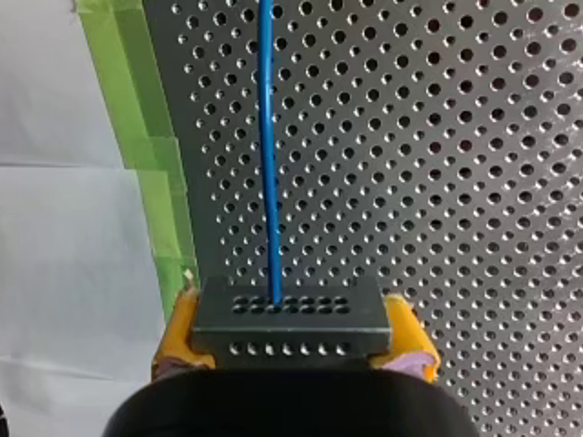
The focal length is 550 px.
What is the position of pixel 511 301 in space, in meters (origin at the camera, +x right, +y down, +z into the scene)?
(0.170, 0.064, 0.428)

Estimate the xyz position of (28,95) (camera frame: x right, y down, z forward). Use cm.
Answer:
(-21.1, -9.8, 44.1)

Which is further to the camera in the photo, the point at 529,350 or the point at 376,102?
the point at 529,350

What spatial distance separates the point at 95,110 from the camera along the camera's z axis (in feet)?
1.414

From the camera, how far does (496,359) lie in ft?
1.490

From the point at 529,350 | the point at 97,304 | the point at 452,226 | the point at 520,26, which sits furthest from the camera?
the point at 97,304

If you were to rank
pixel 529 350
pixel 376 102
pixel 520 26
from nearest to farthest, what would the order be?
1. pixel 520 26
2. pixel 376 102
3. pixel 529 350

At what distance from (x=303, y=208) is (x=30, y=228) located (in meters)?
0.262

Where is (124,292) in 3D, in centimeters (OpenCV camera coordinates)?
(-15.7, 6.9, 51.2)

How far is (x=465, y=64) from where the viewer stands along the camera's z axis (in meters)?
0.361

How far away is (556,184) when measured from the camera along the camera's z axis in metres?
0.382

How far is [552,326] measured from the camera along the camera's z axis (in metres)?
0.430

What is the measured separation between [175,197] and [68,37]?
0.142 meters

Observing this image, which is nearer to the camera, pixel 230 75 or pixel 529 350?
pixel 230 75

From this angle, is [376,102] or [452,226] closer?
[376,102]

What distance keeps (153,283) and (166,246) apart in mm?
44

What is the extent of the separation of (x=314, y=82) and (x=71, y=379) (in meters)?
0.430

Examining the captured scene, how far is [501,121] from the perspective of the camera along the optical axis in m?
0.372

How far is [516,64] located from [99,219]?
1.148 ft

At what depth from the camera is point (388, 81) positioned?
0.379 meters

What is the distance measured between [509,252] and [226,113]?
23.4 centimetres

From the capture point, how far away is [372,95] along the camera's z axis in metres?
0.385

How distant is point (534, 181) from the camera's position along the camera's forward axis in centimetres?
38.4
